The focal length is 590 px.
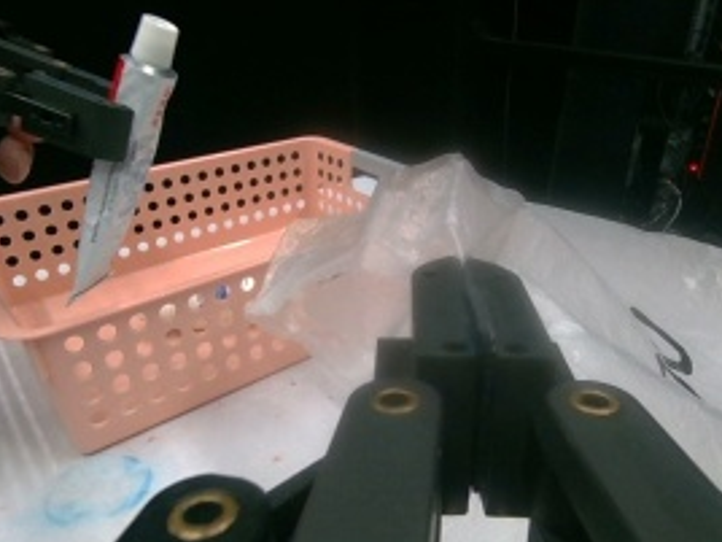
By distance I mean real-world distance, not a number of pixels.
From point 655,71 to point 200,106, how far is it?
873 millimetres

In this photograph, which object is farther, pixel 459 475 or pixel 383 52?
pixel 383 52

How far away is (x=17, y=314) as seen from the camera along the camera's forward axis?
0.439 metres

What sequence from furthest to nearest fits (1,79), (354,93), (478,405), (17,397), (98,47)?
1. (354,93)
2. (98,47)
3. (17,397)
4. (1,79)
5. (478,405)

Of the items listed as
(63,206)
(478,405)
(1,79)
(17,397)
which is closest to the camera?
(478,405)

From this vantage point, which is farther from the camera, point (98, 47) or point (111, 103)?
point (98, 47)

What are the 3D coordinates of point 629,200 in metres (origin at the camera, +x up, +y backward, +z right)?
(0.219, -1.769, 0.840)

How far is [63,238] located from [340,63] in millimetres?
1018

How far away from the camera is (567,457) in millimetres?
62

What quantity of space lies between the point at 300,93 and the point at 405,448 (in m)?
1.325

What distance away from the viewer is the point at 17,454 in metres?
0.320

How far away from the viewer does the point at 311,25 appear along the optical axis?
50.27 inches

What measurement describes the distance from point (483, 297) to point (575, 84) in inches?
57.39

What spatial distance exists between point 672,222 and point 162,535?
6.856 feet

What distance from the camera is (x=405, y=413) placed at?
69 mm

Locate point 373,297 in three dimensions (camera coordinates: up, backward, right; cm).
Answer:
(-0.7, -15.0, 0.3)

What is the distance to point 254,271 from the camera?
0.328 metres

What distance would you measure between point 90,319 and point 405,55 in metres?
1.292

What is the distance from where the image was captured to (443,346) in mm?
82

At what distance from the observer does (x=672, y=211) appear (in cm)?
182.2

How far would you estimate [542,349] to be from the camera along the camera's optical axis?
7.8 cm

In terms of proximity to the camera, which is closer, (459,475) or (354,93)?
(459,475)

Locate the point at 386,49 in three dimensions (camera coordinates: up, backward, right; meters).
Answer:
(0.523, -1.406, 0.065)
